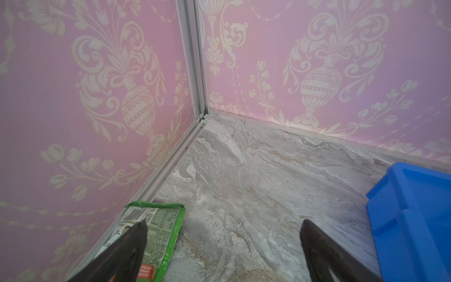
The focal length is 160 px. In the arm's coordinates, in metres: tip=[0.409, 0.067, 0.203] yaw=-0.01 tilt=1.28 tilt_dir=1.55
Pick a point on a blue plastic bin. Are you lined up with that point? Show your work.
Blue plastic bin: at (409, 203)
Where the gripper would land if lowered vertically: (220, 281)
Gap right in the image: about 0.229 m
Gap up in the image: about 0.053 m
Image right, in the arm's axes = (cos(yaw), sin(yaw)) = (cos(-0.01), sin(-0.01)) = (1.000, -0.010)
Image up, in the arm's axes = (-sin(yaw), cos(yaw)) = (0.010, 1.000)
Move = gap right * image right + gap up * image up = 0.229 * (1.000, -0.010) + 0.053 * (0.010, 1.000) = (0.230, 0.051) m
Target = tip + move = (0.409, 0.067) + (0.230, 0.051) = (0.639, 0.118) m
Distance to move = sqrt(0.230^2 + 0.051^2) = 0.236 m
Lined up (within 0.02 m)? 0.236 >= 0.02, so no
